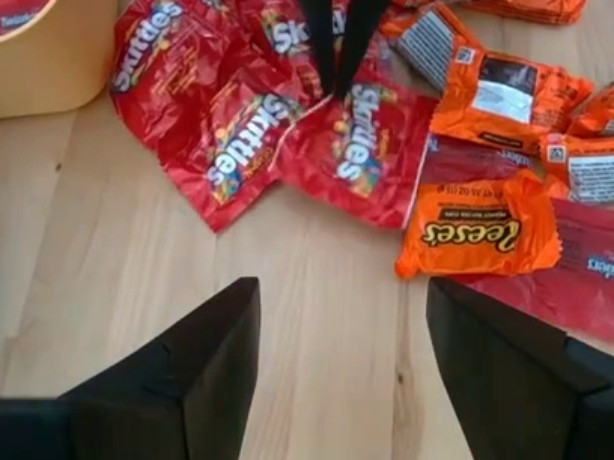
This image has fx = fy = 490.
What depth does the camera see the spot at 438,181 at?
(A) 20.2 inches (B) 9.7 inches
(B)
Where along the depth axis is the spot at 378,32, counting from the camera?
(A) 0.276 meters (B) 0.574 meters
(A)
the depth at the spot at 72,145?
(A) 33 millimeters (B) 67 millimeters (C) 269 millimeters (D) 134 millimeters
(C)
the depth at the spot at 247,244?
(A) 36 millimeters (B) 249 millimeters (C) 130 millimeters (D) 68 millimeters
(B)
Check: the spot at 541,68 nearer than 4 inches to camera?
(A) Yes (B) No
(B)
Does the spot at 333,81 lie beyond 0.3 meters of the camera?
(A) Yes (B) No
(B)
